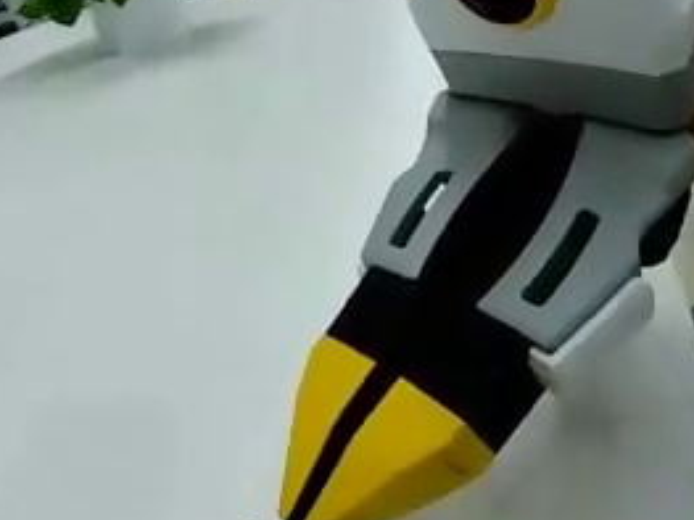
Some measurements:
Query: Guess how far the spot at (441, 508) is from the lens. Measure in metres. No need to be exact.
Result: 0.17 metres
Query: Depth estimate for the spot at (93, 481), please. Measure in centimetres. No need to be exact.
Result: 17 centimetres
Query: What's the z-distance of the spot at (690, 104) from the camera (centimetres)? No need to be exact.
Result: 11 centimetres
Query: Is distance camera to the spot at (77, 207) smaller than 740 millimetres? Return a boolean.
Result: true
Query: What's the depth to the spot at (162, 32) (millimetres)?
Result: 719 millimetres
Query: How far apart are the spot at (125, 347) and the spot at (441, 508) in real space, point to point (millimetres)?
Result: 145 millimetres
